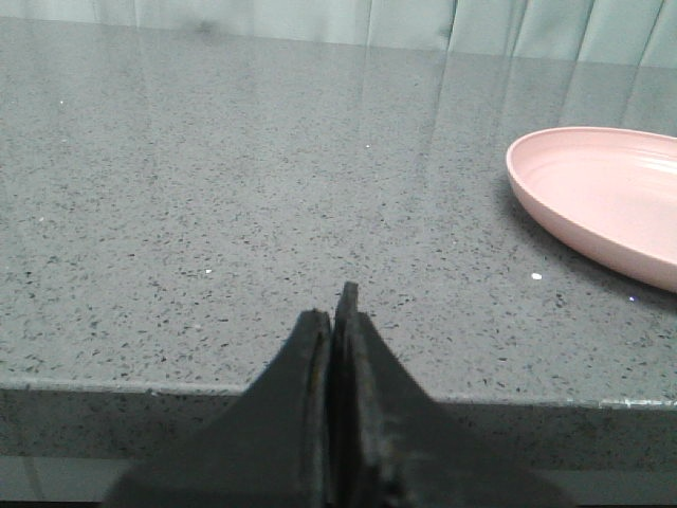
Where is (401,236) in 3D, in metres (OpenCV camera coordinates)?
(0.034, 0.003, 0.282)

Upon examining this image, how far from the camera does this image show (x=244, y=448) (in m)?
0.063

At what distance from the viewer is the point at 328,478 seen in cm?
9.1

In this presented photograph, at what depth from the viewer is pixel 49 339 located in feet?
0.647

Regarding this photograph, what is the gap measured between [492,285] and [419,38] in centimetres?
56.4

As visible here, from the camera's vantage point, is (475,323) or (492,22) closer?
(475,323)

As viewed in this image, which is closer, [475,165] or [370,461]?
[370,461]

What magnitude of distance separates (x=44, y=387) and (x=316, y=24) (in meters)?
0.639

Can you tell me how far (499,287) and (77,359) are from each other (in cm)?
18.1

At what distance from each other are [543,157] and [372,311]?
0.202 metres

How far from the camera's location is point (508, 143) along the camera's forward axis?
426 millimetres

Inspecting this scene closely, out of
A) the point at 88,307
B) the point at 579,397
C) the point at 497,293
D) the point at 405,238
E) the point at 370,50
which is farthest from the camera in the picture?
the point at 370,50

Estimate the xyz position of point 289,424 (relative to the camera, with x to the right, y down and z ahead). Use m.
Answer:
(-0.007, 0.026, 0.070)

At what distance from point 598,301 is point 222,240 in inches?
7.22

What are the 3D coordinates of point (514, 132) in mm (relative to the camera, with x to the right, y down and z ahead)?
(151, -84, 448)

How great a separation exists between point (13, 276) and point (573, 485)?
0.246 meters

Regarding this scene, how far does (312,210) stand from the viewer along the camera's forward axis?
0.990ft

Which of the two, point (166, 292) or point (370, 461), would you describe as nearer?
point (370, 461)

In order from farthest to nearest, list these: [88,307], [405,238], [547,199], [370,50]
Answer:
[370,50] → [547,199] → [405,238] → [88,307]

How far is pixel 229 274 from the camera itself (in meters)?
0.241

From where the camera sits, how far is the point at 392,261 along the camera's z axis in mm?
260

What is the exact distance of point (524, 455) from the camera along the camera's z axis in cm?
19.3

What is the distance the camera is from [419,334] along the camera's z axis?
0.703 ft
